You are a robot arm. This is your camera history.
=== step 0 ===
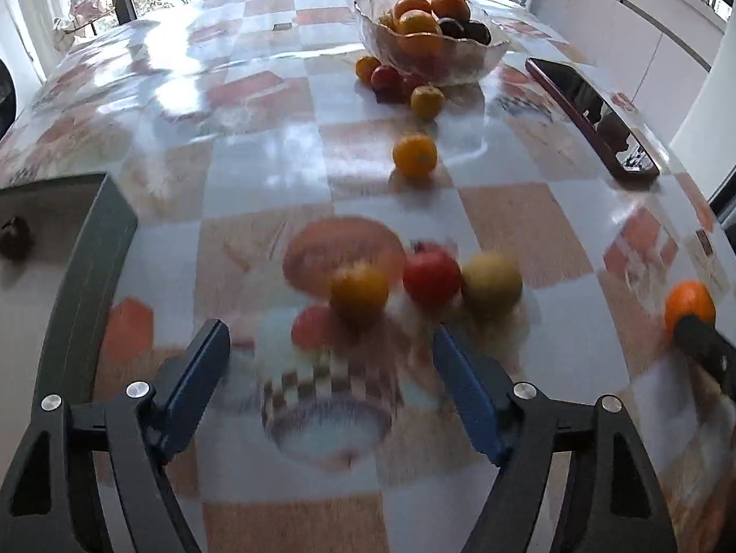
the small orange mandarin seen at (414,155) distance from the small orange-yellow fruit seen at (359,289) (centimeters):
7.6
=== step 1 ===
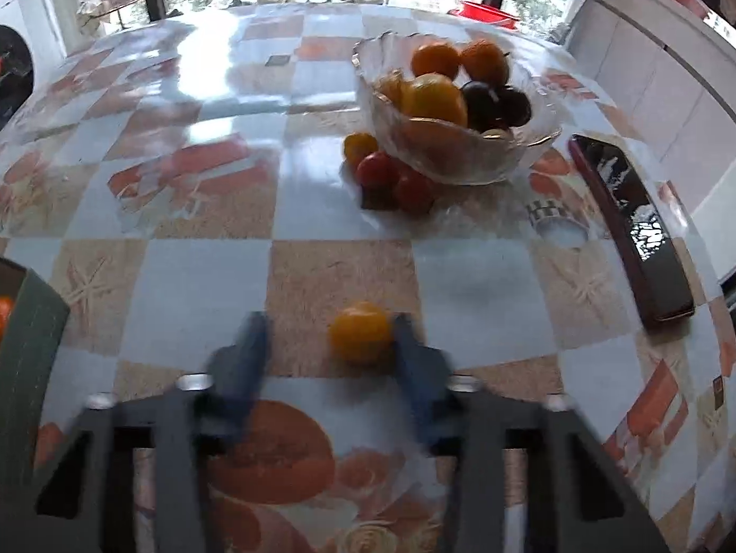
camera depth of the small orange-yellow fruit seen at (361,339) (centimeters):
10.9
